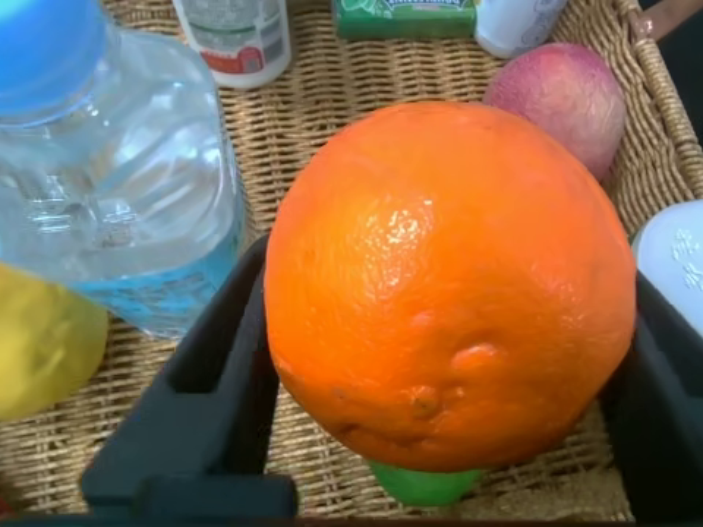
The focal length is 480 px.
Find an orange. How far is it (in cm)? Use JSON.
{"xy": [451, 268], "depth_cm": 6.8}
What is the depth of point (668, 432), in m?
0.077
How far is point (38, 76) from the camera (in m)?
0.078
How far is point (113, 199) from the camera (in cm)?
10.2
